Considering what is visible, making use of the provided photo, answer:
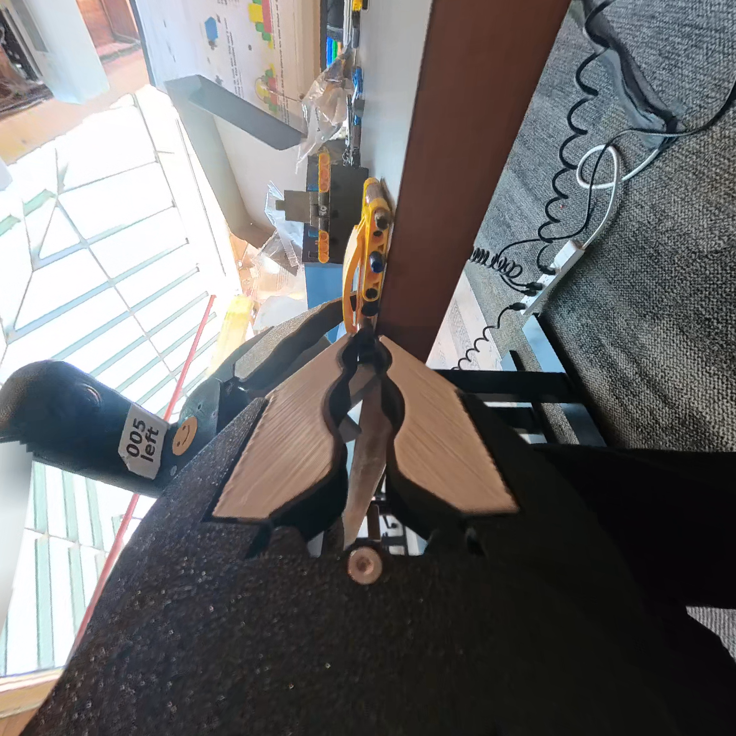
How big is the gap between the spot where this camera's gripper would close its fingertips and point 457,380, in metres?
0.73

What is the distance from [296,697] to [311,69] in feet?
2.21

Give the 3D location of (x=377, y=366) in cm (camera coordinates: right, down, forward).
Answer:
(0.4, -0.1, 13.3)

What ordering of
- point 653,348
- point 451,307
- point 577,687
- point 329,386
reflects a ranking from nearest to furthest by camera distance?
point 577,687
point 329,386
point 653,348
point 451,307

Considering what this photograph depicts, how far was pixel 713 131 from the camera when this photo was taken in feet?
1.89

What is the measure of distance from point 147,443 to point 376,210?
192 millimetres

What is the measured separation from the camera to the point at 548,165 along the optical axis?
1.02 metres

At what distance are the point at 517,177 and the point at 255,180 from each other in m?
1.05

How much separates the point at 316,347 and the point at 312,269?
225 millimetres

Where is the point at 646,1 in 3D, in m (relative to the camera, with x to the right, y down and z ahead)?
(0.640, -0.843, 0.710)

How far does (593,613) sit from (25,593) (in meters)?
6.59

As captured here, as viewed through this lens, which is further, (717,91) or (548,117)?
(548,117)

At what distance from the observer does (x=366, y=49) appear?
235 millimetres

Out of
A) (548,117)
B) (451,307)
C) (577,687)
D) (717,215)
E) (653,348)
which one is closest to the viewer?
(577,687)

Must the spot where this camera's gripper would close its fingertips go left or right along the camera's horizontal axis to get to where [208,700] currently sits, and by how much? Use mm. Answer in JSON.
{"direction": "left", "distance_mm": 19}

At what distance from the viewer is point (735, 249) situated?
0.54m

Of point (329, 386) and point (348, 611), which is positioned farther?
point (329, 386)

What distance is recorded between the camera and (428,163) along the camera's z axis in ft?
0.31

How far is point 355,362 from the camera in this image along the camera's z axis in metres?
0.13

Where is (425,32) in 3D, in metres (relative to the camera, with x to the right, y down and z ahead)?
(0.014, -0.079, 0.073)

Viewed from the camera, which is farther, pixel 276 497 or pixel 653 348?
pixel 653 348

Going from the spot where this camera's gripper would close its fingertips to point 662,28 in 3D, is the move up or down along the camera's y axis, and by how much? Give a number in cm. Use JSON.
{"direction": "up", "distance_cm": 72.6}

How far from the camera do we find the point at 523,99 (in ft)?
0.27

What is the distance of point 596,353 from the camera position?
822 millimetres

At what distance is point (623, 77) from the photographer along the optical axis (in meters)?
0.74

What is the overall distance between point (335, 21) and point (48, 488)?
6.96m

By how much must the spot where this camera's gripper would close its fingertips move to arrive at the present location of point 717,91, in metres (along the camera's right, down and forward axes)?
(0.650, -0.501, 0.422)
